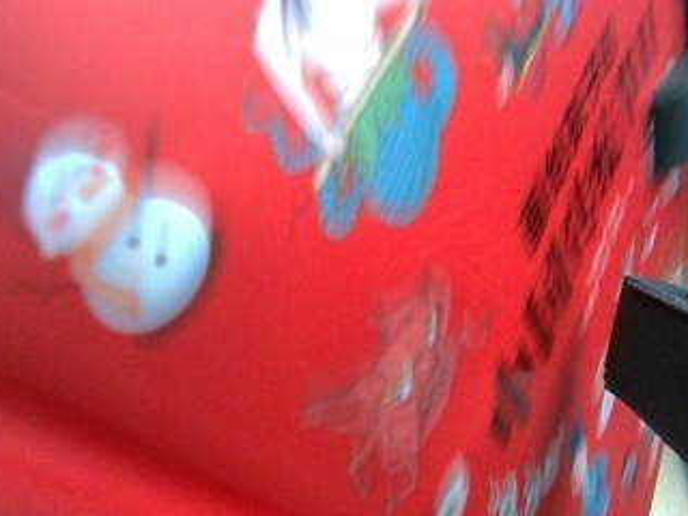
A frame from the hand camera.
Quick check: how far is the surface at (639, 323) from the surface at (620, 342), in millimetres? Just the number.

6

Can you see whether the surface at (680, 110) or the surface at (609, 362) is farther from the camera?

surface at (680, 110)

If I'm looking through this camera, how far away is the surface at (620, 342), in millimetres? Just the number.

82

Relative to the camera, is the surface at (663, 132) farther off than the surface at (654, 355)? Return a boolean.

True

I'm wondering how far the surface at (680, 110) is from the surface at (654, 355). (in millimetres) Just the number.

84

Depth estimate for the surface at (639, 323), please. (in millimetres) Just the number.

77

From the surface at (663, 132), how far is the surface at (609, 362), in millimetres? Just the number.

79

